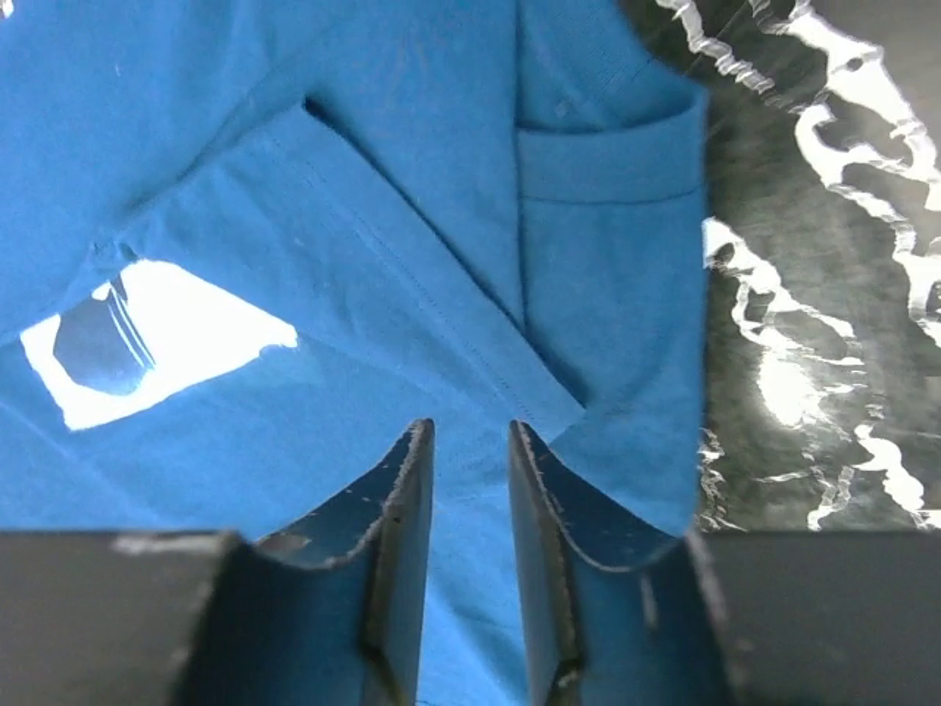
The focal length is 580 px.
Counting only the direction the gripper points, the blue cloth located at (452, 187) is ahead of the jaw tips by 0.104 m.
Laterally, the blue cloth lies away from the gripper tips by 0.007 m to the left.
